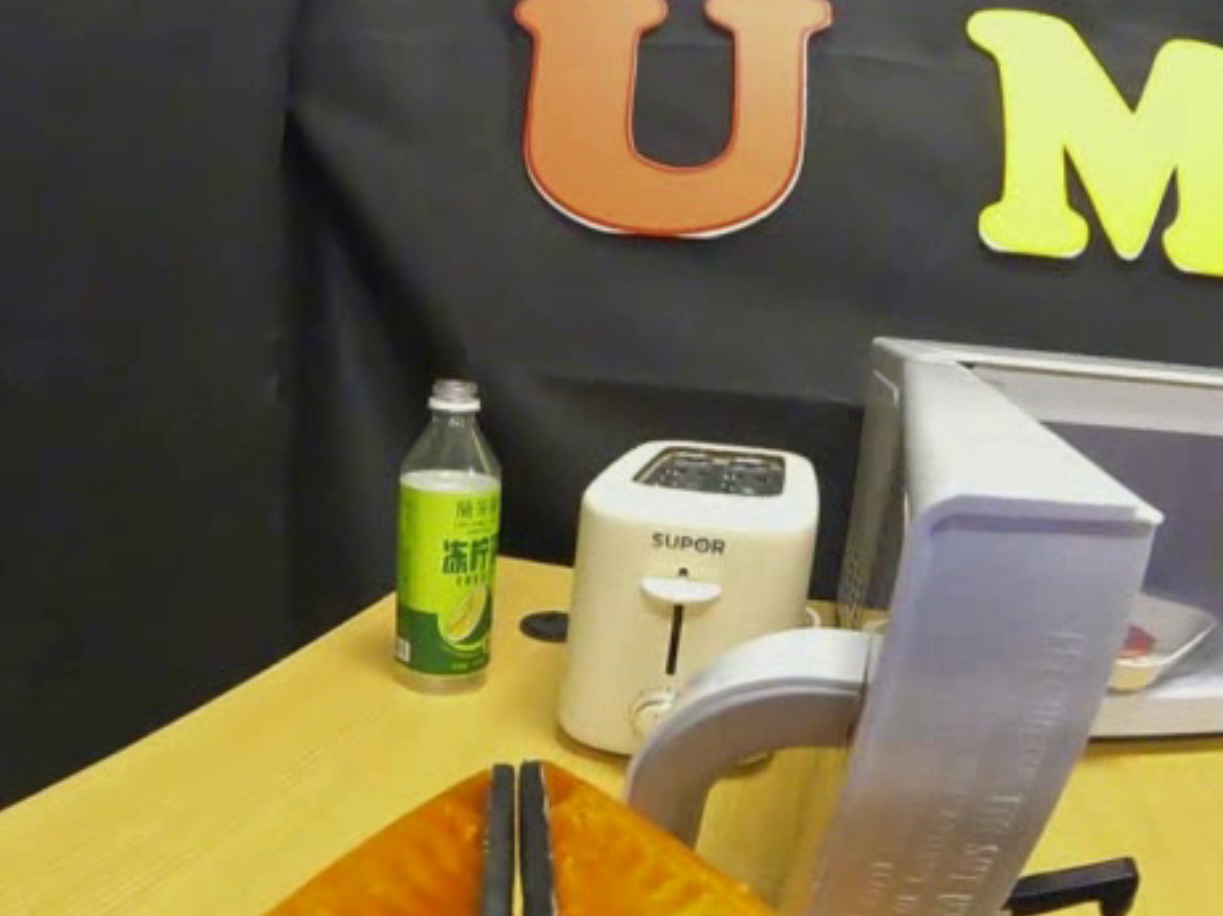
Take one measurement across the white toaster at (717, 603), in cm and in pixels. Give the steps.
Actual span ≈ 11.6 cm
Edge pixels: (573, 588), (805, 613)
Span in the image = sqrt((805 - 573)^2 + (613 - 588)^2) = 233 px
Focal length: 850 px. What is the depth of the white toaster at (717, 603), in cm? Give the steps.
Distance = focal length * actual span / span in the image = 850 * 11.6 / 233 = 42.3 cm
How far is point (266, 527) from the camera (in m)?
0.823
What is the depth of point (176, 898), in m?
0.254
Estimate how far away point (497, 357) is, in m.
0.799
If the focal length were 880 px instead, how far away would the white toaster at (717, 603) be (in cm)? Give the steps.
Distance = focal length * actual span / span in the image = 880 * 11.6 / 233 = 43.8 cm
